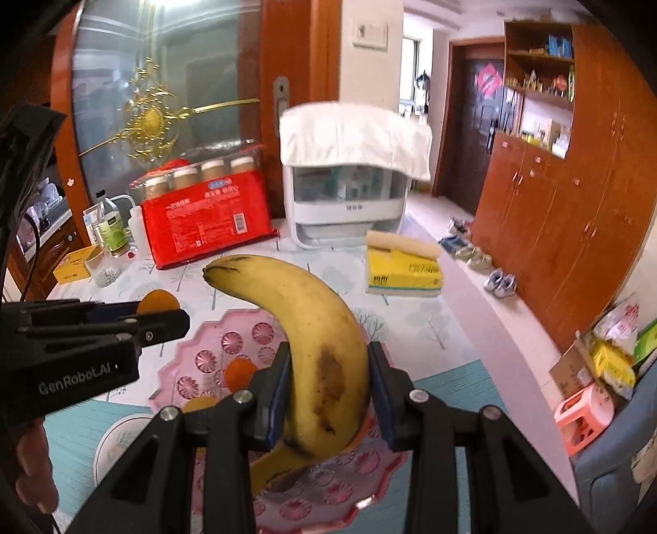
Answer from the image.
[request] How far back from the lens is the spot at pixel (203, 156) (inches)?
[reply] ~21 inches.
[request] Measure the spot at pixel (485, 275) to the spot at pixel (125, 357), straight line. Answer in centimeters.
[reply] ~211 centimeters.
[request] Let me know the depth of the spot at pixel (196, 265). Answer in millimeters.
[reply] ~497 millimeters.
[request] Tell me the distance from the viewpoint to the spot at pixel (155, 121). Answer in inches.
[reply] ~17 inches.
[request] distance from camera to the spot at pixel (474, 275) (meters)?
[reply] ~1.73 meters.
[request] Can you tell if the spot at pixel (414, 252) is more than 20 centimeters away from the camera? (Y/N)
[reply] Y.
